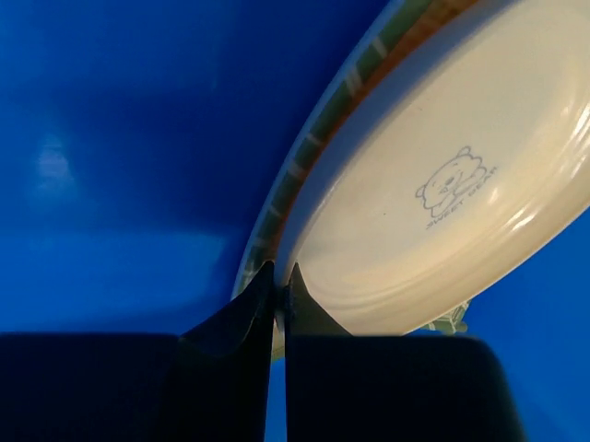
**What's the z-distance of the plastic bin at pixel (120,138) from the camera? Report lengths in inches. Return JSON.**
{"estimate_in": 4.1}

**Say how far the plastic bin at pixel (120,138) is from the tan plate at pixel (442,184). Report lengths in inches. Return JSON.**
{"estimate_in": 5.3}

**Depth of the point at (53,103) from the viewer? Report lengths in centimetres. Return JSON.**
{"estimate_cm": 9.0}

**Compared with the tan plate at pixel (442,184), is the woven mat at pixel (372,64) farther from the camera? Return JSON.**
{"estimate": false}

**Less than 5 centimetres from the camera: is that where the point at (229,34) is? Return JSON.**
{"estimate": false}

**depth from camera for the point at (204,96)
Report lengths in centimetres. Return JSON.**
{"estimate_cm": 10.5}

